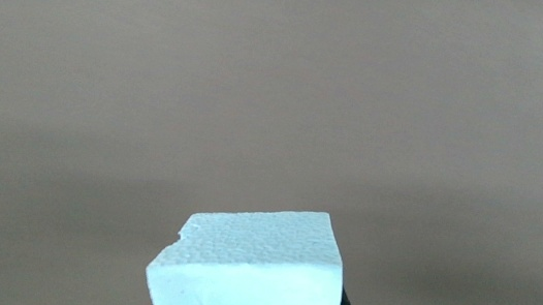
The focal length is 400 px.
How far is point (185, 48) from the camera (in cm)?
36.6
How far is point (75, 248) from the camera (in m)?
0.41
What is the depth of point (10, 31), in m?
0.37
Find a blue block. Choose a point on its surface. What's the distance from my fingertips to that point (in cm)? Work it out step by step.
Where the fingertips would meet: at (258, 304), depth ≈ 16.4 cm
Blue block: at (247, 287), depth ≈ 13.6 cm
Forward = object depth − fingertip depth = 13.6 − 16.4 = -2.8 cm
Right of the fingertips ≈ -0.2 cm
Down from the fingertips ≈ -1.6 cm
Distance = √(forward² + right² + down²) = √((-2.8)² + (-0.2)² + (-1.6)²) = 3.2 cm
